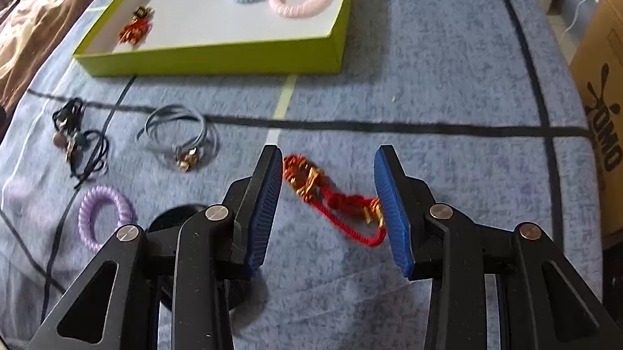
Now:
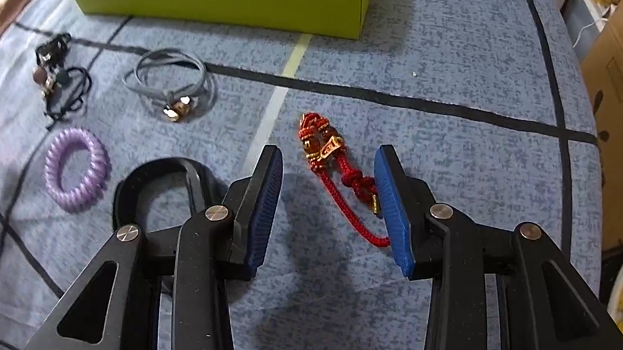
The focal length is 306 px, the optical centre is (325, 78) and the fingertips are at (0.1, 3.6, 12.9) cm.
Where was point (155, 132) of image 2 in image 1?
[171, 182]
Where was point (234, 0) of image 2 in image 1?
[222, 56]
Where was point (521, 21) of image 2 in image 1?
[497, 24]
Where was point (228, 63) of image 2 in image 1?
[225, 113]
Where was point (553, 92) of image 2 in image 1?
[535, 91]
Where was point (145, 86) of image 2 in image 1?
[156, 143]
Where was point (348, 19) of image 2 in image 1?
[327, 54]
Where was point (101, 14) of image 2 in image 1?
[107, 76]
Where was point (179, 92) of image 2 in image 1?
[186, 145]
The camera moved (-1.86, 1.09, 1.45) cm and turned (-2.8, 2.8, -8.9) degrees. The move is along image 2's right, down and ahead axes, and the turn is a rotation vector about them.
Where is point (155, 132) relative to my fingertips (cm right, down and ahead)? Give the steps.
Match in image 1: (171, 182)
Lens distortion: too large to triangulate
Depth by eye ≈ 14.4 cm
Right of the camera ≈ -9.2 cm
Down from the camera ≈ 2.9 cm
From the fingertips = (right, down, depth) - fingertips = (-9.2, 2.9, 14.4) - (0.1, 3.6, 12.9) = (-9.3, -0.7, 1.5) cm
If I closed now, would that point be between the fingertips? no
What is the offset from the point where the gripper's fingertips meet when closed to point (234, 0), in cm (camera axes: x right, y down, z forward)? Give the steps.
Match in image 1: (222, 56)
Lens distortion: small
With the camera's turn undone = (222, 56) rotated by (2.8, -2.8, 8.9) degrees = (210, 23)
Parallax in x = 210 - 234 = -24 px
Pixels from centre = 210 - 325 = -115 px
Depth = (focal length × move right - pixels from centre × move ahead) / parallax = (306 × (-1.86) - (-115) × 1.45) / (-24) = (-569.16 - (-166.75)) / (-24) = -402.41 / (-24) = 16.8 cm
Right of the camera ≈ -5.3 cm
Down from the camera ≈ -4.5 cm
From the fingertips = (right, down, depth) - fingertips = (-5.3, -4.5, 16.8) - (0.1, 3.6, 12.9) = (-5.4, -8.1, 3.9) cm
If I closed now, would that point be between the fingertips? no
